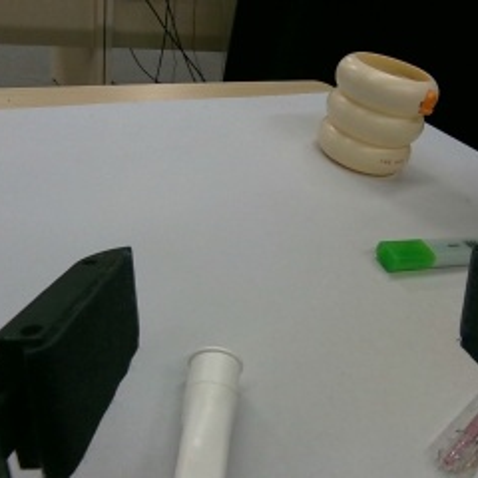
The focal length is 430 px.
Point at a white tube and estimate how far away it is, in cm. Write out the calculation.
Position in the image: (216, 363)
Edges: (184, 410), (233, 417)
Size in pixels = sqrt((233 - 184)^2 + (417 - 410)^2) = 49 px
Real size: about 2.1 cm
Depth = focal length * real size / size in pixels = 430 * 2.1 / 49 = 18.4 cm
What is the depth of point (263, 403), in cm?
21.2
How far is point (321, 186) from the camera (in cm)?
40.8
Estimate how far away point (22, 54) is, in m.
1.988
